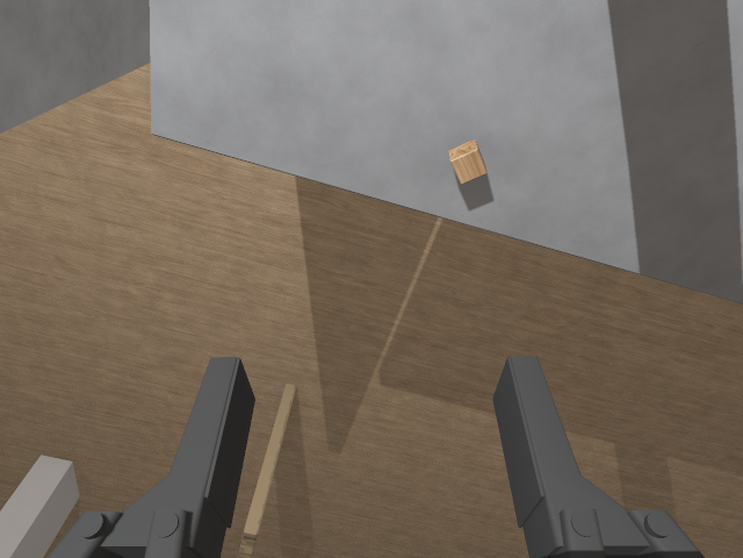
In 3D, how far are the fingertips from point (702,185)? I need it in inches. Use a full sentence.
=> Distance from the claw tips to point (702,185) is estimated at 15.5 inches.
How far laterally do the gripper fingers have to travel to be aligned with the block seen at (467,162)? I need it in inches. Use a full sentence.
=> Taken left-right from the claw, the block seen at (467,162) is located 3.0 inches to the right.
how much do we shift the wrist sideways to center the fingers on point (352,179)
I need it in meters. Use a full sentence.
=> The left-right offset of point (352,179) with respect to the end effector is 0.018 meters to the left.
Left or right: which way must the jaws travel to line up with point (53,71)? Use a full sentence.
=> With respect to the fingers, point (53,71) is located on the left.
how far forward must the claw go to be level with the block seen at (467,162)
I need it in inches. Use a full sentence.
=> The approach depth from the fingertips to the block seen at (467,162) is about 9.9 inches.
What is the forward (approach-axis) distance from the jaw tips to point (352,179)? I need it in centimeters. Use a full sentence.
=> The fingertips would draw even with point (352,179) after a forward move of 27.6 centimeters.
